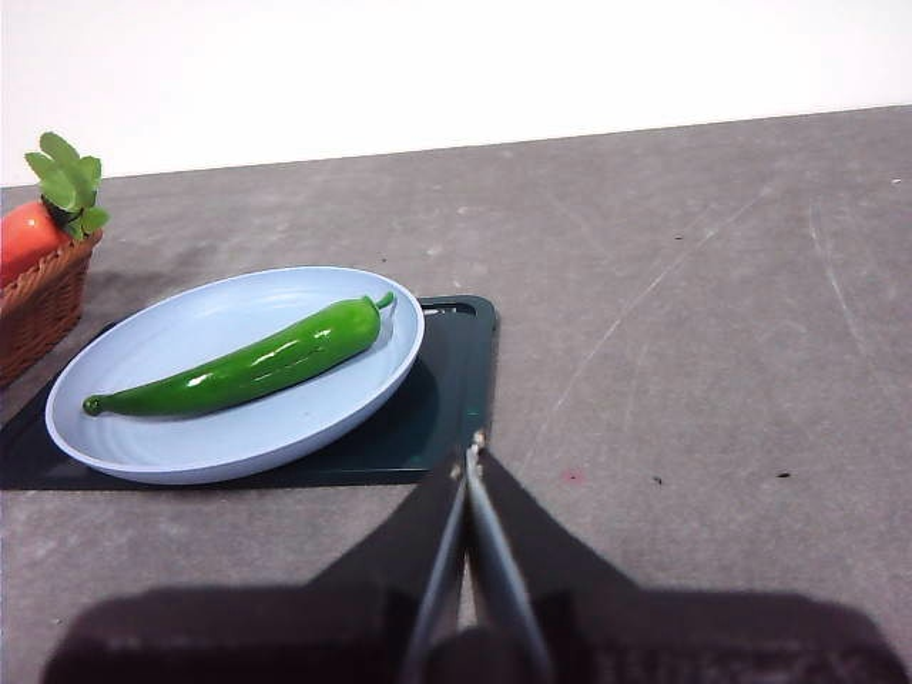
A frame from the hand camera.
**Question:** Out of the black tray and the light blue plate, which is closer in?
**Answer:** the black tray

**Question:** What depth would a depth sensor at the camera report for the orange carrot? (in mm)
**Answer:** about 421 mm

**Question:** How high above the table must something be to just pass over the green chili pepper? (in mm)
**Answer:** about 36 mm

